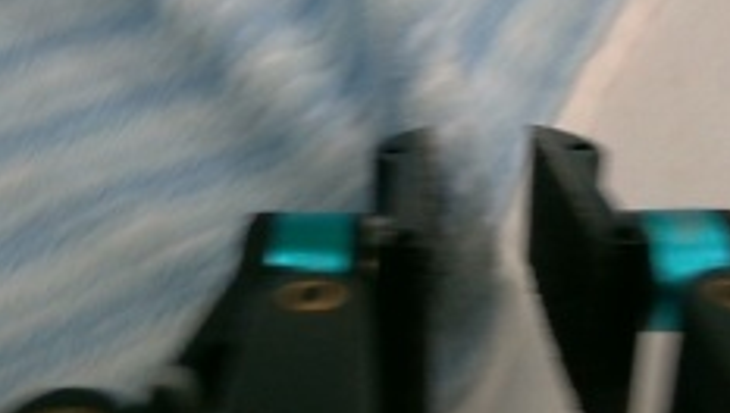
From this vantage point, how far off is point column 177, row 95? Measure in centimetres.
11.0

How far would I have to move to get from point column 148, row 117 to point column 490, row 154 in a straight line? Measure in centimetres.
5.4

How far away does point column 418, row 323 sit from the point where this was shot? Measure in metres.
0.076

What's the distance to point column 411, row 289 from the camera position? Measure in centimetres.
7.5

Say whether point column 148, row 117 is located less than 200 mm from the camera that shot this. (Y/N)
Y

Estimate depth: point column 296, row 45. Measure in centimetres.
11.3

